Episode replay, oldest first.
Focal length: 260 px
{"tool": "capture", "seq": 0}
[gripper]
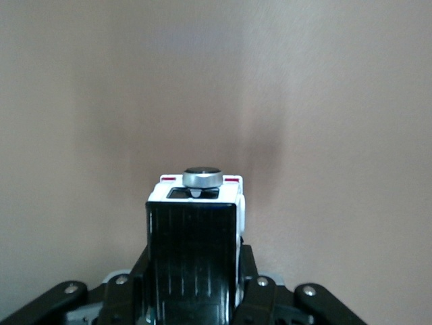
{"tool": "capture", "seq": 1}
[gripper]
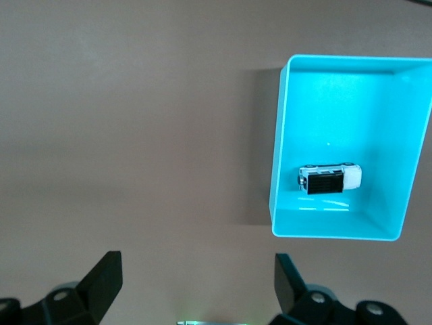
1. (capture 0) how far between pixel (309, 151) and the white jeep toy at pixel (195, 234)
approximately 10.3 cm
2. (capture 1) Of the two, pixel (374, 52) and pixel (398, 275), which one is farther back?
pixel (398, 275)
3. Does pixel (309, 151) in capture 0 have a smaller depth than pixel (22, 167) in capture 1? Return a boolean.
true
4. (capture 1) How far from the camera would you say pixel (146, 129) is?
approximately 55.1 cm
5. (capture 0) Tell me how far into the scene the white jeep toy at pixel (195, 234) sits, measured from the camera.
approximately 12.1 cm
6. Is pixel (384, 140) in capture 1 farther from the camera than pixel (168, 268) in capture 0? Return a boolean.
true
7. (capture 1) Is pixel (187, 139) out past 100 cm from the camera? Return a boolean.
false
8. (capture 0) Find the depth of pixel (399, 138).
approximately 17.6 cm
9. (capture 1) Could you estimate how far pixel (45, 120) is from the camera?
approximately 55.3 cm
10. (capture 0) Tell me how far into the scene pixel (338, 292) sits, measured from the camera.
approximately 19.0 cm
